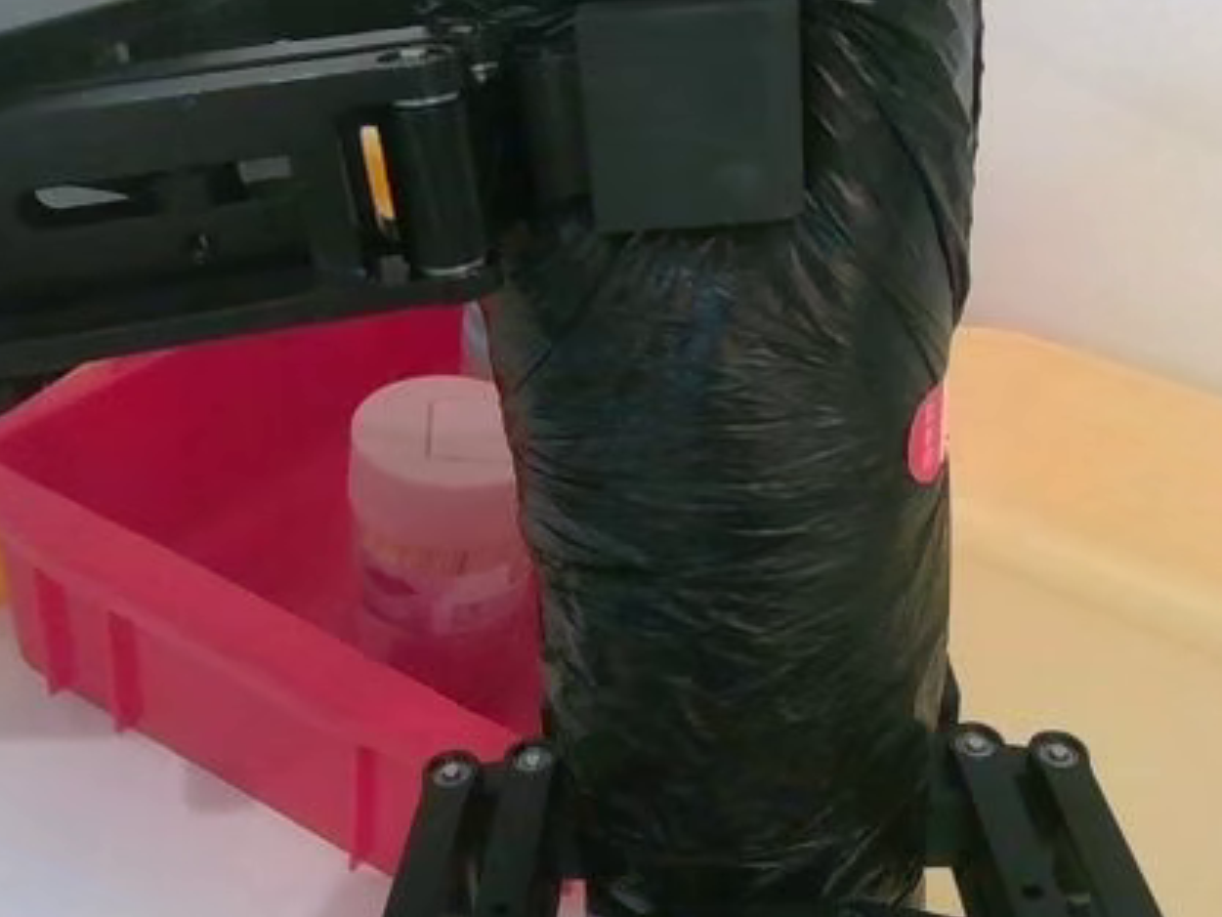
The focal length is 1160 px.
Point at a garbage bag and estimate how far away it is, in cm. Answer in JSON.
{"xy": [722, 396], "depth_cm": 11.3}
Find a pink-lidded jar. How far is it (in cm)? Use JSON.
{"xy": [446, 578], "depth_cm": 28.8}
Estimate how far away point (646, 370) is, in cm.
11.3
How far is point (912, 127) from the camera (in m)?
0.108
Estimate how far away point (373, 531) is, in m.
0.284
